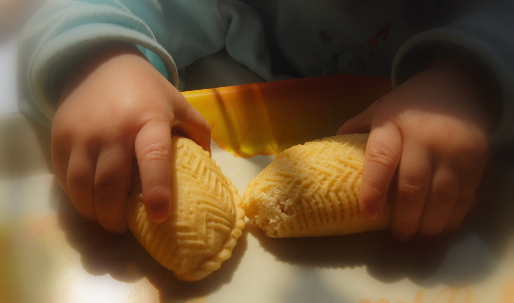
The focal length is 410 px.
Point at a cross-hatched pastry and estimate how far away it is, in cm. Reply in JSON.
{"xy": [312, 190], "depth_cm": 16.5}
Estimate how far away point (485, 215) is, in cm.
18.7
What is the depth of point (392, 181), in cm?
16.5
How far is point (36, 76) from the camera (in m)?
0.180
